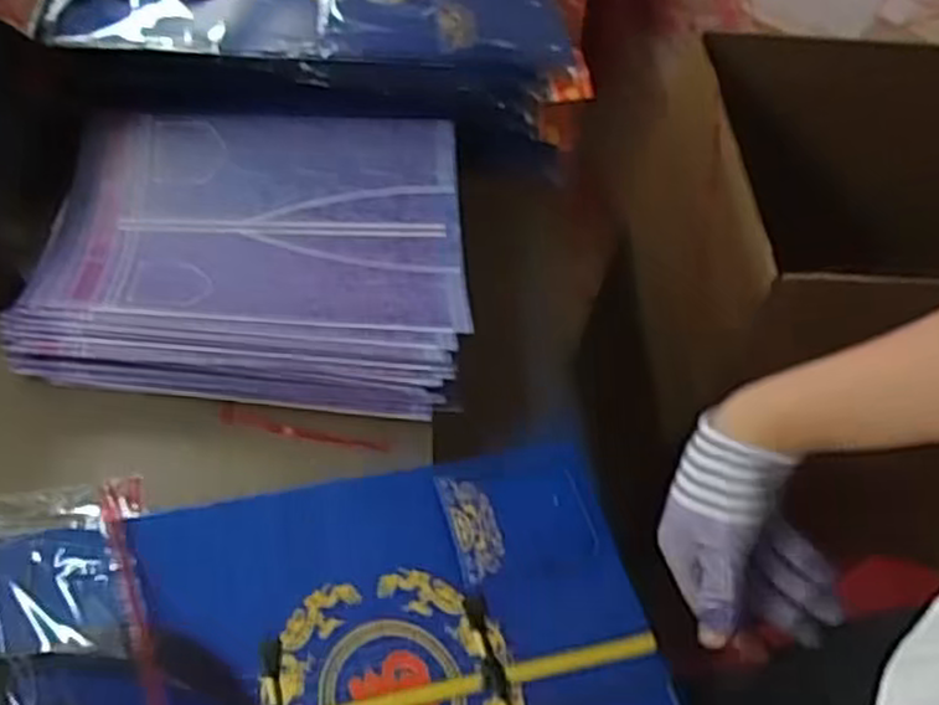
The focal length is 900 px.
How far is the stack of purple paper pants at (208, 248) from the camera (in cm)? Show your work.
Endpoints: (23, 289), (473, 328)
Real size ≈ 32.9 cm
Apparent size = √((473 − 23)² + (328 − 289)²) = 452 px
Depth = focal length × real size / apparent size = 900 × 32.9 / 452 = 65.5 cm
